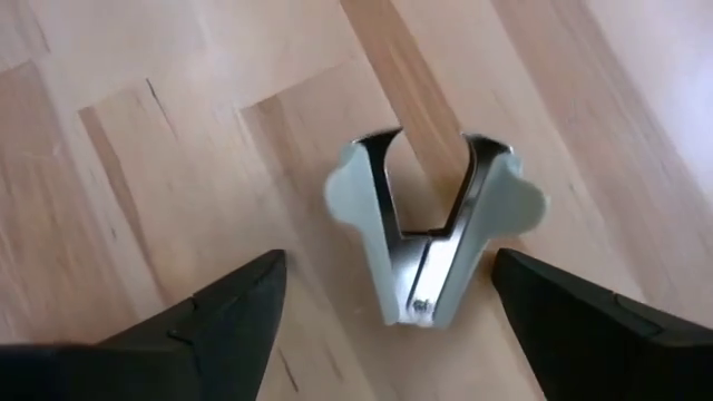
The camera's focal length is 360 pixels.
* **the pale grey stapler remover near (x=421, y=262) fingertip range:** 12 mm
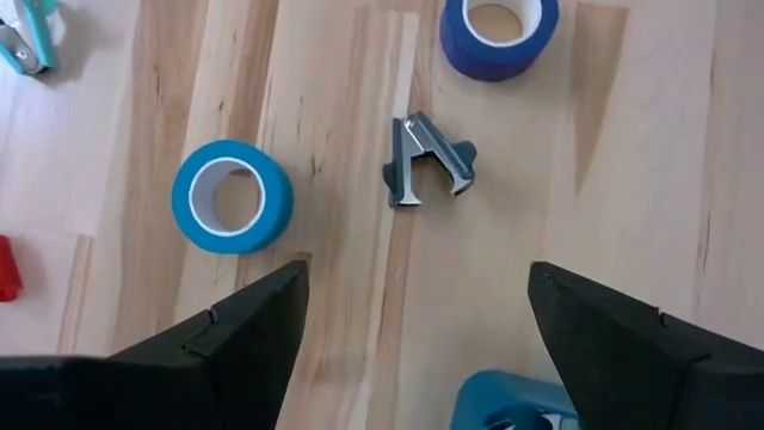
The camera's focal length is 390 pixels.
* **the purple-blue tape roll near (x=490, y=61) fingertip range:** 154 mm
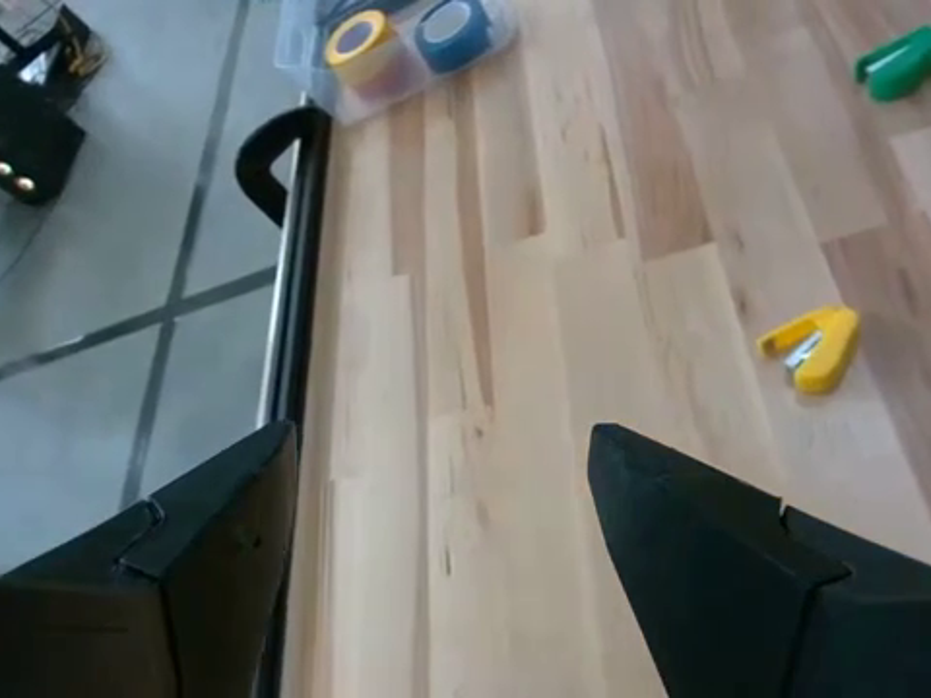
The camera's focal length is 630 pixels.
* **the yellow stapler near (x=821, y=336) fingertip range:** 250 mm
